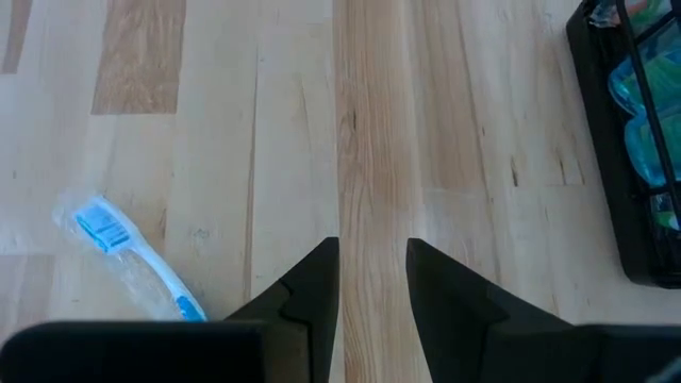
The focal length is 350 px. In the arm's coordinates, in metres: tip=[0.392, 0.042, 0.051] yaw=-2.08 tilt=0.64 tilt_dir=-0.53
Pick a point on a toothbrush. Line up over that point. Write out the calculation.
Toothbrush: pixel (102, 221)
Going straight down, the gripper lands at: (360, 266)
Error right in the image ≈ -0.119 m
Error up in the image ≈ 0.018 m
Image right, in the arm's axes = (cos(yaw), sin(yaw)) = (cos(-2.08), sin(-2.08)) = (-0.487, -0.873)
Image up, in the arm's axes = (-sin(yaw), cos(yaw)) = (0.873, -0.487)
Move = error right * image right + error up * image up = -0.119 * (-0.487, -0.873) + 0.018 * (0.873, -0.487) = (0.074, 0.095) m
Target = tip + move = (0.392, 0.042) + (0.074, 0.095) = (0.466, 0.137) m
Distance to move = sqrt(0.074^2 + 0.095^2) = 0.120 m
Lined up to begin with (within 0.02 m)? 0.120 >= 0.02, so no
